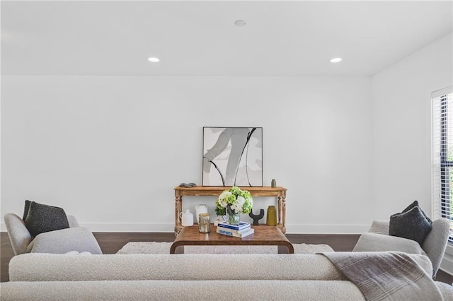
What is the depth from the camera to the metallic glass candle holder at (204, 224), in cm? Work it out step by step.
Edge pixels: (204, 213), (204, 233)
Actual size across the line of sight ≈ 21.7 cm
Size in pixels = 233 − 213 = 20 px
Focal length ≈ 260 px
Distance = focal length × actual size / size in pixels = 260 × 21.7 / 20 = 282.1 cm
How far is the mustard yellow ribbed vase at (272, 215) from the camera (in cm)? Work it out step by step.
Edge pixels: (271, 205), (271, 225)
Actual size across the line of sight ≈ 31.8 cm
Size in pixels = 225 − 205 = 20 px
Distance = focal length × actual size / size in pixels = 260 × 31.8 / 20 = 413.4 cm
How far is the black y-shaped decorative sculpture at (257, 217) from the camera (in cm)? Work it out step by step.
Edge pixels: (263, 209), (252, 225)
Actual size across the line of sight ≈ 29.8 cm
Size in pixels = √((263 − 252)² + (225 − 209)²) = 19 px
Distance = focal length × actual size / size in pixels = 260 × 29.8 / 19 = 407.8 cm
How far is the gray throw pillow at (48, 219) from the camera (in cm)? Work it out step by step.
Edge pixels: (22, 219), (67, 219)
Actual size across the line of sight ≈ 36.0 cm
Size in pixels = 67 − 22 = 45 px
Distance = focal length × actual size / size in pixels = 260 × 36.0 / 45 = 208.0 cm
